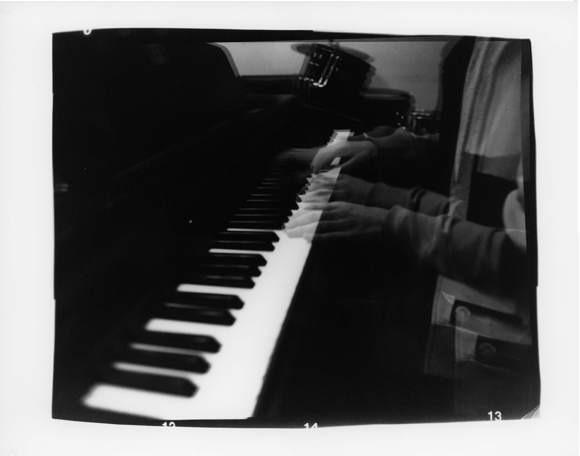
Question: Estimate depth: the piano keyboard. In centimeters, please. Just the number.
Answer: 63.8

